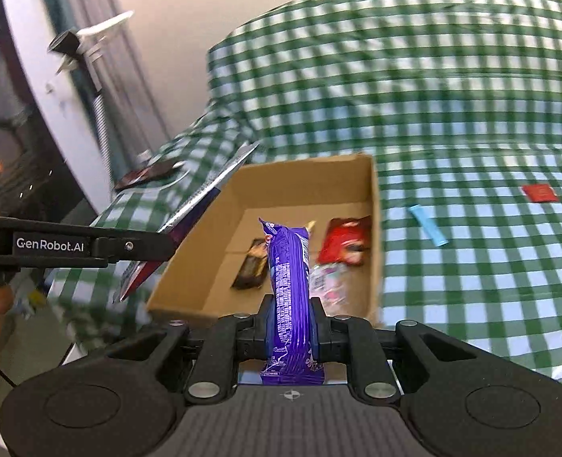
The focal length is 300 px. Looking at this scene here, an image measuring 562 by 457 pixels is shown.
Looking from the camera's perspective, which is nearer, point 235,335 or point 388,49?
point 235,335

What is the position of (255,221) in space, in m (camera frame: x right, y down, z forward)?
(-0.052, -0.014, 0.605)

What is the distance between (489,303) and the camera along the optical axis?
0.34m

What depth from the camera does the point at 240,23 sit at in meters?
0.82

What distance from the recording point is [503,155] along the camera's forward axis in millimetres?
568

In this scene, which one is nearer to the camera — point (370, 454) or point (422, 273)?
point (370, 454)

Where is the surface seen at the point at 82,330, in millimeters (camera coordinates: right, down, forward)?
(-365, 183, 435)

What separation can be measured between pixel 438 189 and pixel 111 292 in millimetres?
644

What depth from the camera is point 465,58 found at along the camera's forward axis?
0.54 meters

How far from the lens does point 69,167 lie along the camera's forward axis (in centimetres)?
100.6

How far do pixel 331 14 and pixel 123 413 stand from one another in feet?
2.67

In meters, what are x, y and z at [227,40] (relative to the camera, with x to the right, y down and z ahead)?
(-0.156, -0.534, 0.723)

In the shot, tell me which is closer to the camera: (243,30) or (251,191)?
(251,191)

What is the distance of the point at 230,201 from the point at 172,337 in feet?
1.69

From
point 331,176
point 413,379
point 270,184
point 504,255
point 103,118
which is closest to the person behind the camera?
point 413,379

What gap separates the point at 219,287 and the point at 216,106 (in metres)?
0.55

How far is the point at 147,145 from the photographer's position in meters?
1.02

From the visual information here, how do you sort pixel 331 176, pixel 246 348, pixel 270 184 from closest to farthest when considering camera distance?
pixel 246 348 → pixel 331 176 → pixel 270 184

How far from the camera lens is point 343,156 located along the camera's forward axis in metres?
0.52

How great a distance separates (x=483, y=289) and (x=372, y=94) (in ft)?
1.73

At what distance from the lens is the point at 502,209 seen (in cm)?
46.6

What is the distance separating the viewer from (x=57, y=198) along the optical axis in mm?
1141

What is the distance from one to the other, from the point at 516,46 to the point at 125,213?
96.7 centimetres
